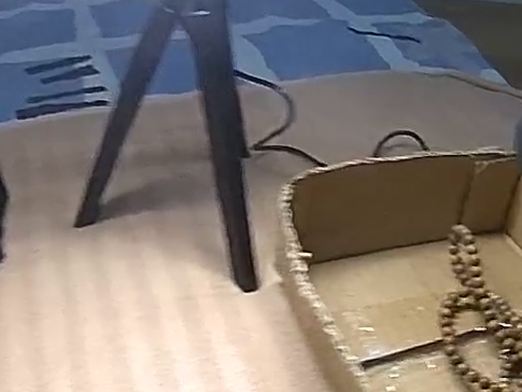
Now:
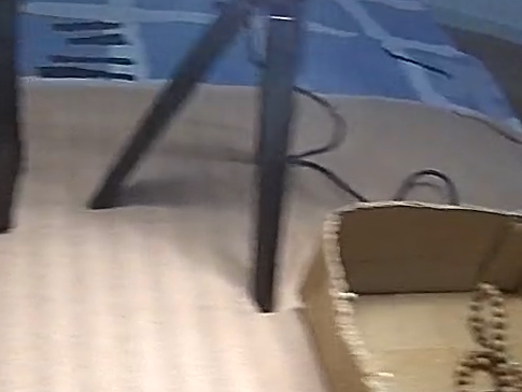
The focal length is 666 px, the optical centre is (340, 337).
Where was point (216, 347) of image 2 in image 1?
[201, 331]
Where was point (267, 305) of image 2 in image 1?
[250, 285]
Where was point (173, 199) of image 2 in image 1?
[153, 204]
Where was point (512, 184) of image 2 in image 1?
[486, 129]
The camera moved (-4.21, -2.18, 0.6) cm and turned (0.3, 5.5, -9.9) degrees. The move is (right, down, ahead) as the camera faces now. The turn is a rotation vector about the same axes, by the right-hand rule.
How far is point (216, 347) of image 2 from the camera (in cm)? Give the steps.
In image 1: (201, 331)
Lens distortion: small
Without the rotation = (201, 331) rotated by (-0.3, -5.5, 9.9) degrees = (136, 304)
Shift in x = 136 - 216 = -80 px
Pixels from centre = 136 - 340 = -204 px
Depth = (focal length · move right - pixels from centre · move ahead) / shift = (666 · (-4.21) - (-204) · 0.6) / (-80) = (-2803.86 - (-122.4)) / (-80) = -2681.46 / (-80) = 33.5 cm
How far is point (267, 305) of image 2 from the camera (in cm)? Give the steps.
In image 1: (250, 285)
Lens distortion: small
Without the rotation = (250, 285) rotated by (-0.3, -5.5, 9.9) degrees = (194, 267)
Shift in x = 194 - 267 = -73 px
Pixels from centre = 194 - 340 = -146 px
Depth = (focal length · move right - pixels from centre · move ahead) / shift = (666 · (-4.21) - (-146) · 0.6) / (-73) = (-2803.86 - (-87.6)) / (-73) = -2716.26 / (-73) = 37.2 cm
